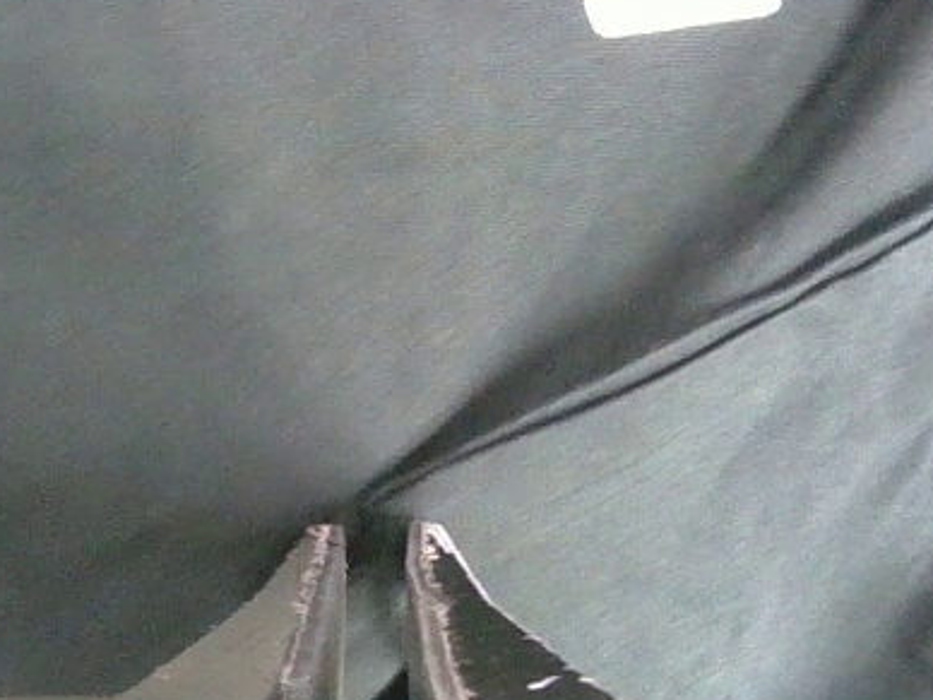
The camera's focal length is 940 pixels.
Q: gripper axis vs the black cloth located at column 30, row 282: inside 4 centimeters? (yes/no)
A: no
